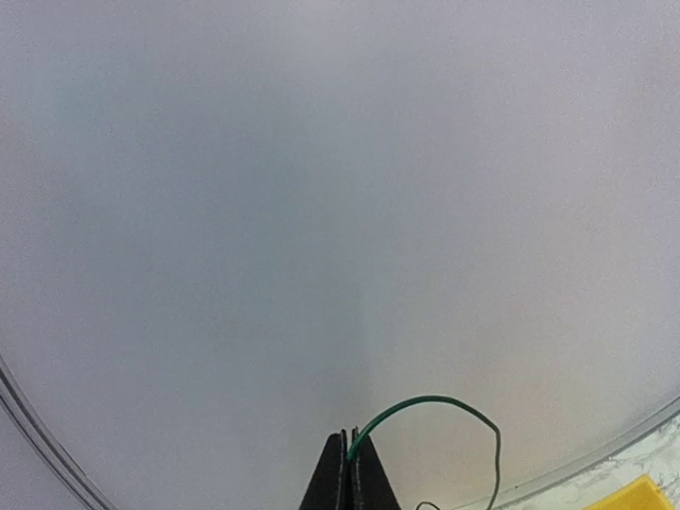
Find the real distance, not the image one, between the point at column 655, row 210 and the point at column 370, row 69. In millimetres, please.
357 mm
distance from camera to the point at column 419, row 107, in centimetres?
26.2 cm
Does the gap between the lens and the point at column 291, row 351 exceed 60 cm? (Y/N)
N
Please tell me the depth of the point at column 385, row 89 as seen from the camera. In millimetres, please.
256 mm
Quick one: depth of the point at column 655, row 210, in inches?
12.1 in
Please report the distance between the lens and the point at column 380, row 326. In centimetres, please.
32.2 cm
